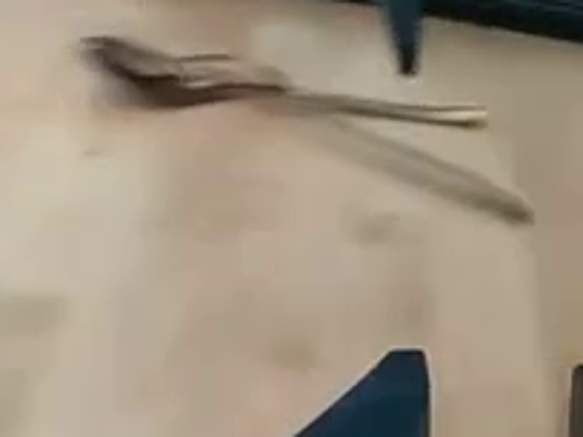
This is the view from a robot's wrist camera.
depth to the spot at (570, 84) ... 0.545 metres
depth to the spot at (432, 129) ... 0.487 metres
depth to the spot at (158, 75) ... 0.486 metres
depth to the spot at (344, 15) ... 0.573 metres
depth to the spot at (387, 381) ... 0.098 metres
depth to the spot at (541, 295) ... 0.397 metres
